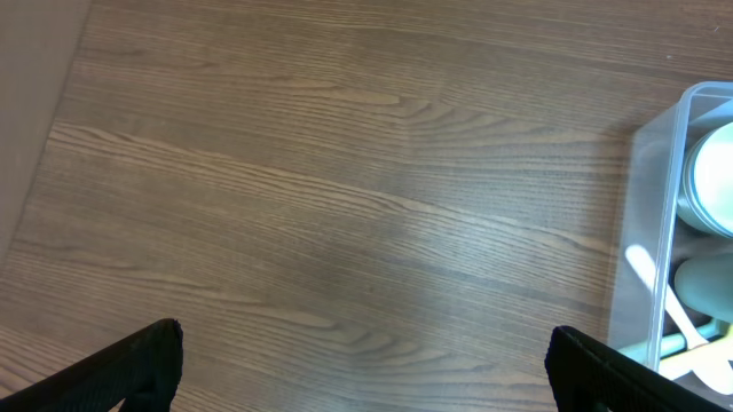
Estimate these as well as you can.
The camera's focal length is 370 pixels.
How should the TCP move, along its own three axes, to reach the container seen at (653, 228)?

right by 10.7 inches, down by 3.9 inches, forward by 9.3 inches

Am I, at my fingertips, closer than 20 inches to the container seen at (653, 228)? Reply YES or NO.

YES

